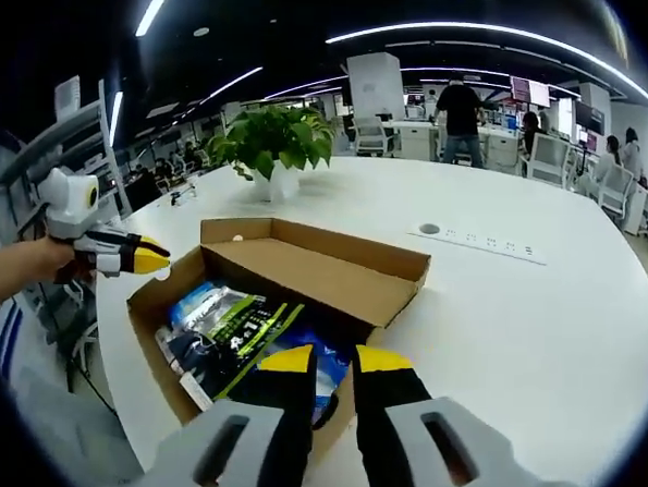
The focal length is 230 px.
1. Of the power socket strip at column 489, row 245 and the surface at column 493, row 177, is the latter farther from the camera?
Yes.
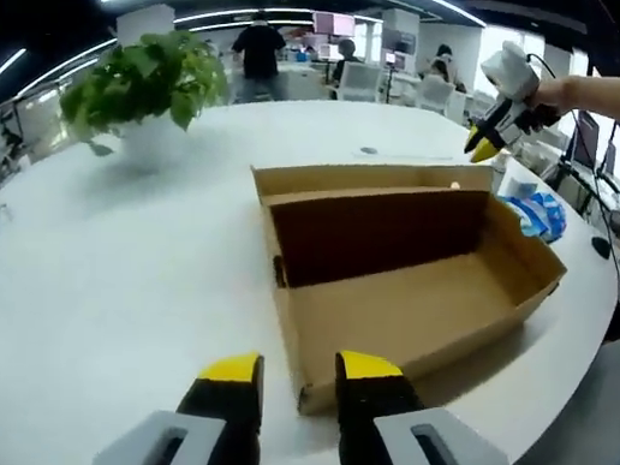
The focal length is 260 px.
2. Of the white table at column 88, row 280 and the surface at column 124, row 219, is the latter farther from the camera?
Yes.
